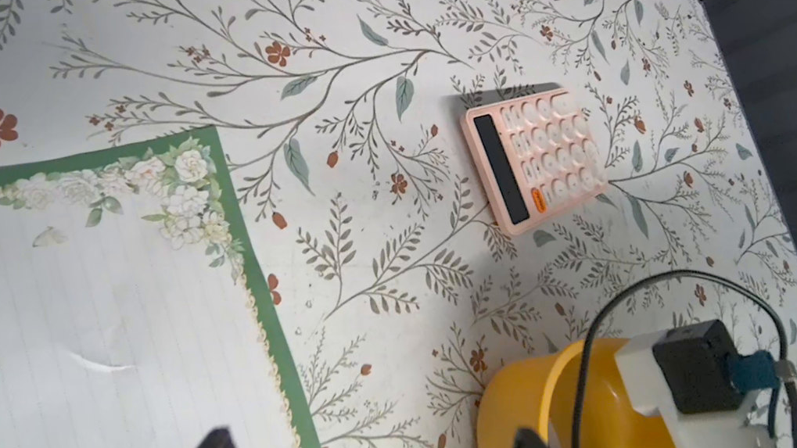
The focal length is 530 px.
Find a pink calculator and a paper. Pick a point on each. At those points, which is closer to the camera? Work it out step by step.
Pink calculator: at (534, 148), depth: about 38.8 cm
Paper: at (122, 344), depth: about 23.2 cm
Comparison: 23.2 < 38.8
Closer to the camera: paper
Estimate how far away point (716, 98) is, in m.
0.59
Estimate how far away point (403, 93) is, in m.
0.36
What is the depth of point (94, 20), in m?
0.27
